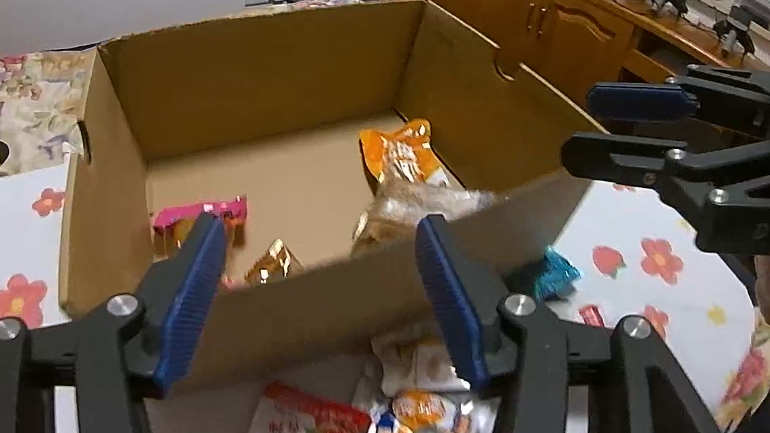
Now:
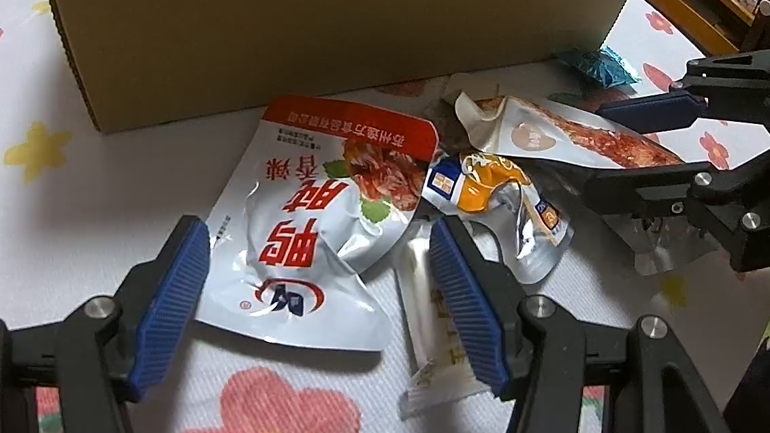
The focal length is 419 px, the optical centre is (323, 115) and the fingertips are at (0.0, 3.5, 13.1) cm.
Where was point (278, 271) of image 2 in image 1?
out of view
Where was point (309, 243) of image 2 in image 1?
out of view
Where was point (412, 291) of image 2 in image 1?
out of view
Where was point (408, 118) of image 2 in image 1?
[352, 406]
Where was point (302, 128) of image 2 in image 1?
[289, 405]
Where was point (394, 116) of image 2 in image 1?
[344, 405]
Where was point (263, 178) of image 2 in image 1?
out of view
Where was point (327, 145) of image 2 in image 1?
[305, 418]
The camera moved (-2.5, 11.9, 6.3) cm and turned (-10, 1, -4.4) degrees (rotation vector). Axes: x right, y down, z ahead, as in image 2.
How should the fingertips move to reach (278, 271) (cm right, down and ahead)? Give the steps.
In image 1: out of view, so can't triangulate
Depth by eye ≈ 11.7 cm
Right of the camera ≈ -1.3 cm
Down from the camera ≈ 4.6 cm
From the fingertips = (right, down, depth) - fingertips = (-1.3, 4.6, 11.7) - (0.0, 3.5, 13.1) = (-1.3, 1.1, -1.4) cm
Would the fingertips close on that exact spot? yes
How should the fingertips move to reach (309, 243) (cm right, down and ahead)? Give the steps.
In image 1: out of view, so can't triangulate
Depth by eye ≈ 12.0 cm
Right of the camera = (x - centre x) * depth / focal length = (309 - 323) * 12.0 / 419 = -0.4 cm
Down from the camera = (y - centre y) * depth / focal length = (243 - 115) * 12.0 / 419 = 3.7 cm
From the fingertips = (right, down, depth) - fingertips = (-0.4, 3.7, 12.0) - (0.0, 3.5, 13.1) = (-0.4, 0.2, -1.1) cm
Would the fingertips close on that exact spot? yes
